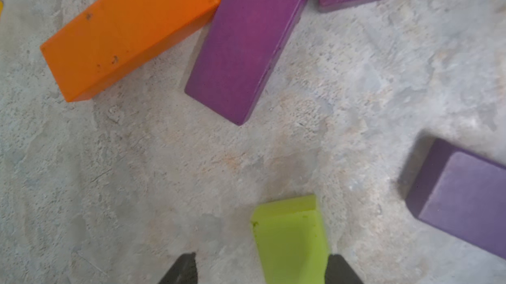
- Which direction, left or right, aligns the end effector with the lime block at (288, 233)?
A: left
B: right
- B
